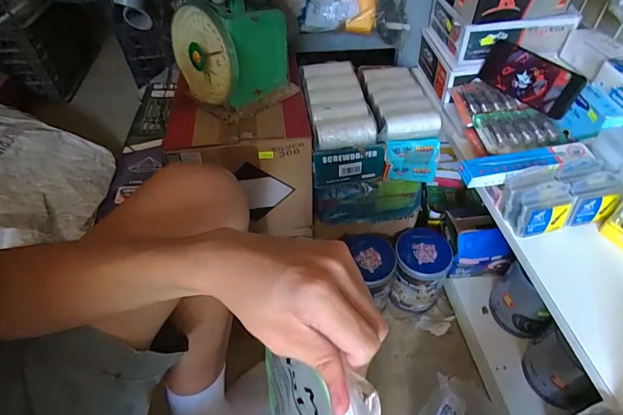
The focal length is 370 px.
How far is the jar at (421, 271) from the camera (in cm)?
77.7
